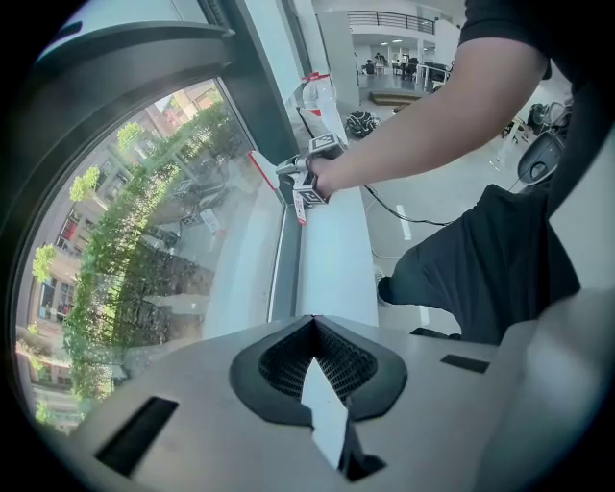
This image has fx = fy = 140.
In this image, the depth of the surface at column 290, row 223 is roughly 64.1 centimeters.
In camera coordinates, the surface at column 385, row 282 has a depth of 73.7 centimeters.
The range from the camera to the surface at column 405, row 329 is 71.4 centimeters.
